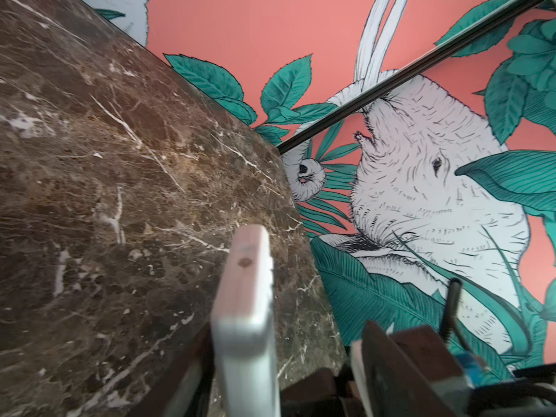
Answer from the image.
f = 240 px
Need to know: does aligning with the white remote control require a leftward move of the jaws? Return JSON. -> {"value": true}
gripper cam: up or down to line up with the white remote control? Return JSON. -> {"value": "up"}
